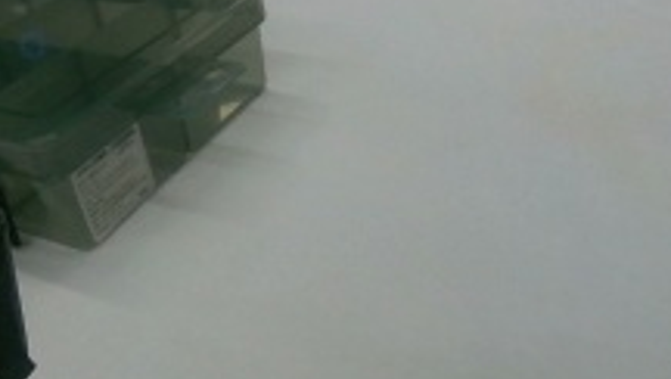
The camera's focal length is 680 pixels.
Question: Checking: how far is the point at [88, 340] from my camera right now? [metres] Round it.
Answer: 0.19 metres

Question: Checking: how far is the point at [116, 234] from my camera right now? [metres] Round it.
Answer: 0.24 metres

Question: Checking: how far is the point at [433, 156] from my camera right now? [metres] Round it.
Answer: 0.26 metres

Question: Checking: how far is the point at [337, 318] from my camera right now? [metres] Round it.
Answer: 0.19 metres

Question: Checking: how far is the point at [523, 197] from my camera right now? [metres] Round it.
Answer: 0.23 metres

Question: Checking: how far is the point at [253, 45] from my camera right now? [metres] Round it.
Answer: 0.29 metres

